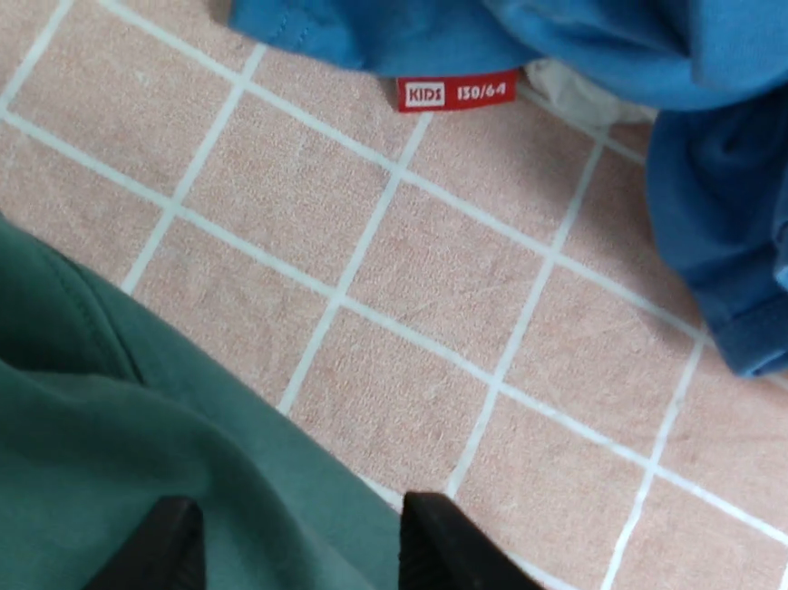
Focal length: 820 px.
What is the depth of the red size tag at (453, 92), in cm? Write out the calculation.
Actual size ≈ 3.0 cm
Opposite edges: (397, 96), (515, 88)
Size in pixels = √((515 − 397)² + (96 − 88)²) = 118 px
Depth = focal length × actual size / size in pixels = 820 × 3.0 / 118 = 20.8 cm
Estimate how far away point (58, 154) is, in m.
0.201
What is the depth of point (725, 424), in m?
0.222
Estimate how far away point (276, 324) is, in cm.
20.4
